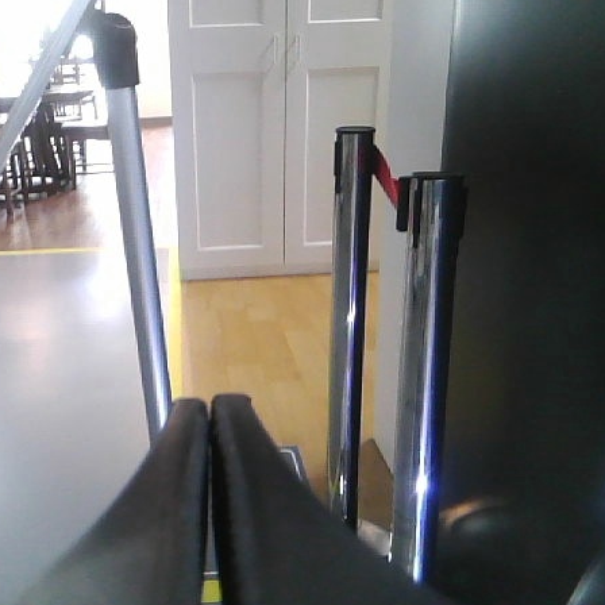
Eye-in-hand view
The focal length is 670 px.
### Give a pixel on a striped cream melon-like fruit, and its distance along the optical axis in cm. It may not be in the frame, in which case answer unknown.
unknown

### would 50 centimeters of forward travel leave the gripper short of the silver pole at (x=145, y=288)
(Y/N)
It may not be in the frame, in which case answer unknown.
N

